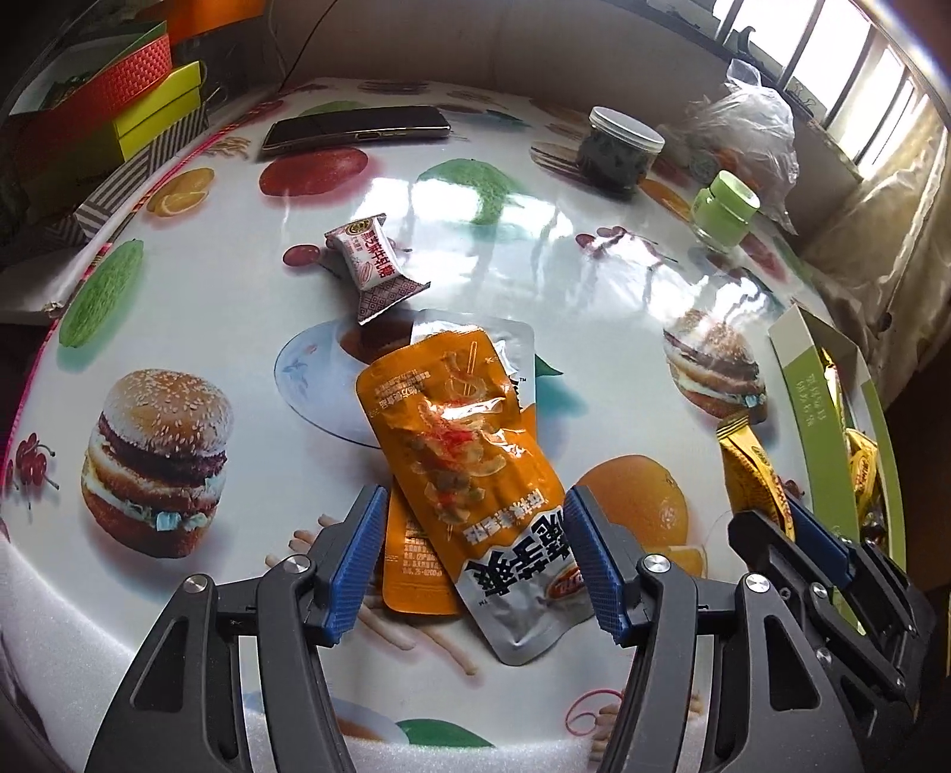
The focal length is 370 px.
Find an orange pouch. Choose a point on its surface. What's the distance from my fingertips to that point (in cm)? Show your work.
Where the fingertips would meet: pixel (471, 494), depth ~ 13.1 cm
Orange pouch: pixel (480, 487), depth ~ 11.6 cm
Forward = object depth - fingertip depth = 11.6 - 13.1 = -1.5 cm
Right of the fingertips ~ 0.3 cm
Down from the fingertips ~ -0.6 cm
Total distance = sqrt(forward**2 + right**2 + down**2) = sqrt((-1.5)**2 + 0.3**2 + (-0.6)**2) = 1.6 cm
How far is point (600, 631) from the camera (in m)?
0.11
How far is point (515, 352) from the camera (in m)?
0.15
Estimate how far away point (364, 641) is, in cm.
10.1
